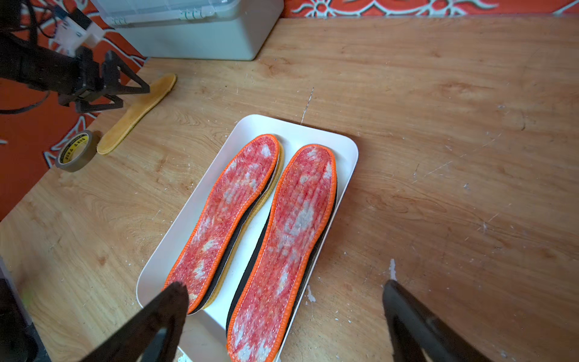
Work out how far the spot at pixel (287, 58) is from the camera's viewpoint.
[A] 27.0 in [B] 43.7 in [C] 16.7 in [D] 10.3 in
C
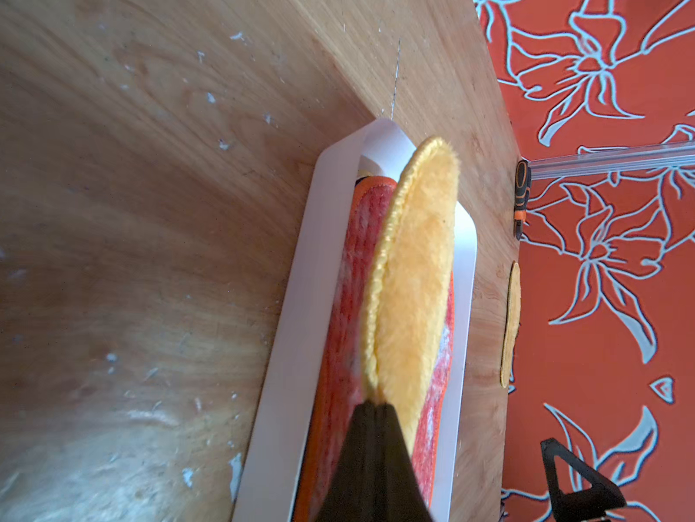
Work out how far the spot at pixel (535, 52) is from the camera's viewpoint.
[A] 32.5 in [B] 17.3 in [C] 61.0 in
B
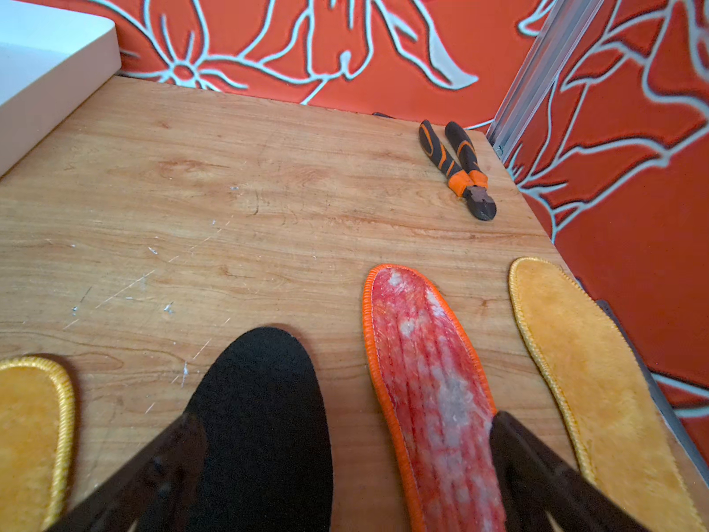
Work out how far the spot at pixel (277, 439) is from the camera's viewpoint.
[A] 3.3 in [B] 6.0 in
B
